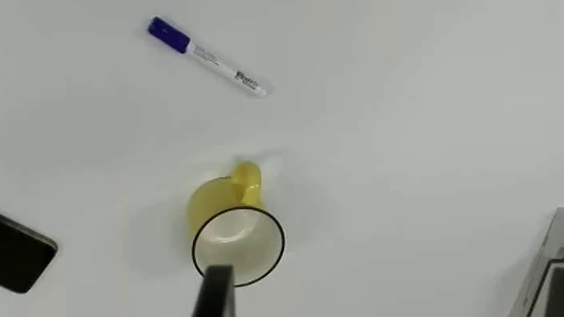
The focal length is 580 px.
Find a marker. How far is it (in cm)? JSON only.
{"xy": [164, 31], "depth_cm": 54.7}
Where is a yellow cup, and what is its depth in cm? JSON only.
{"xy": [237, 233], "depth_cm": 65.3}
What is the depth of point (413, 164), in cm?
71.1
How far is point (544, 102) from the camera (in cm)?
72.1
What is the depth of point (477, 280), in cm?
83.7
